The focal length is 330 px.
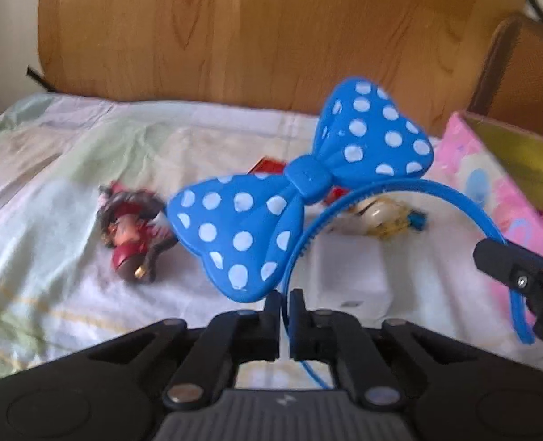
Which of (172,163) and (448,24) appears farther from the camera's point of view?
(448,24)

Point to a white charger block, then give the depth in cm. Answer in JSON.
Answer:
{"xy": [354, 280], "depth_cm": 19.7}

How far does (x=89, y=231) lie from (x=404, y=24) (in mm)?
446

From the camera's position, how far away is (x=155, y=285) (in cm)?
20.7

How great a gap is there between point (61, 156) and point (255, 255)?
1.035 feet

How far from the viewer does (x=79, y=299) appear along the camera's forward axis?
0.611 feet

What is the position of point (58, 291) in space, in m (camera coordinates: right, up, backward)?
(-0.142, -0.047, -0.186)

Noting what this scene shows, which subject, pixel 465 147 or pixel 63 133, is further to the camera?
pixel 63 133

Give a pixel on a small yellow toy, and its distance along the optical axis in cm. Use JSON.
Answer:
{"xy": [385, 217], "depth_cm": 25.1}

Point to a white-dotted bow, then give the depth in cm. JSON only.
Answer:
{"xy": [291, 208], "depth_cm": 16.0}

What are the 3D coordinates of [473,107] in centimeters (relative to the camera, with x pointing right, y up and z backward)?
(31.1, 17.6, -42.4)

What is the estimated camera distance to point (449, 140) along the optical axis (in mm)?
375

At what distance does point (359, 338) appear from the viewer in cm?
8.4

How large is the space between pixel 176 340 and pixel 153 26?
1.508 feet

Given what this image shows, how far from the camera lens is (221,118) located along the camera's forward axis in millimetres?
430

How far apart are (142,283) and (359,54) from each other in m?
0.40

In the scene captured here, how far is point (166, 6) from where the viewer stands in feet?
1.23

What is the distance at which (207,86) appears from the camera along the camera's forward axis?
0.45 meters

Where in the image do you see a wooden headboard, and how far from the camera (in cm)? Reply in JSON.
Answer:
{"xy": [269, 21], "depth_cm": 38.5}

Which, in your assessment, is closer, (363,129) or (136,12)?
(363,129)

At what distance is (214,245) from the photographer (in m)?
0.15
